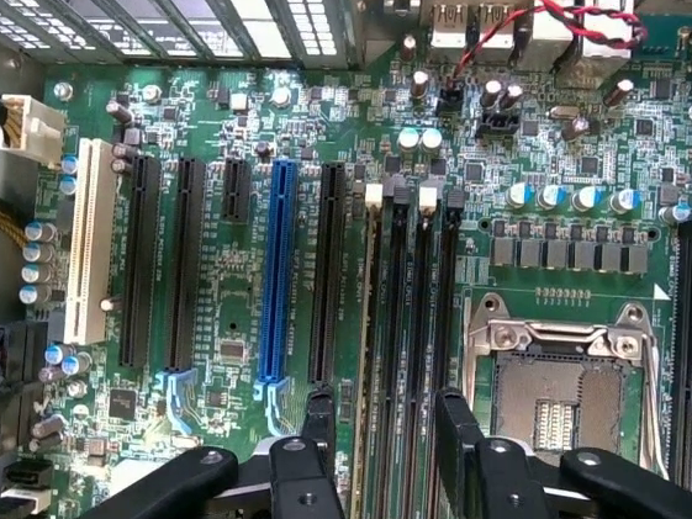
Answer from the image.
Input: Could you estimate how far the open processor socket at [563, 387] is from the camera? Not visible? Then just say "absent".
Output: 8 in
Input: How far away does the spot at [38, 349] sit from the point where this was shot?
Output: 8 in
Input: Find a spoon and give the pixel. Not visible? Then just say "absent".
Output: absent
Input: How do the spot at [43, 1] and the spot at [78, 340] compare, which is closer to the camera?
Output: the spot at [43, 1]
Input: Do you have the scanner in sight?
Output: no
